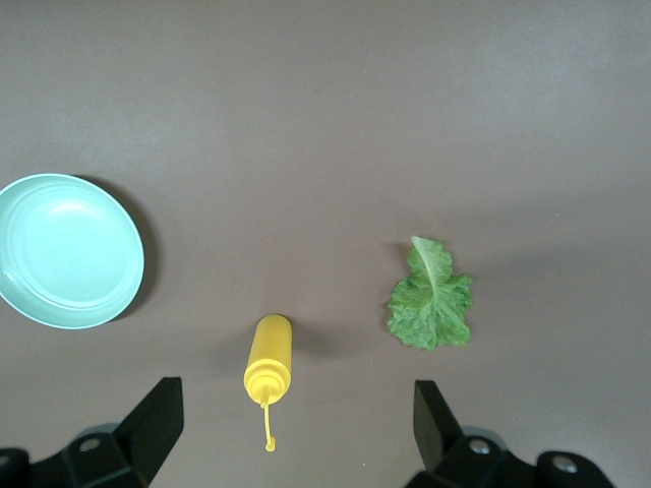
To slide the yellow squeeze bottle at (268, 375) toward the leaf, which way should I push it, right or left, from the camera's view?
right
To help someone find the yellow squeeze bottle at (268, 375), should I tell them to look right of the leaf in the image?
no
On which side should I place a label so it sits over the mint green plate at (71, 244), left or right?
left
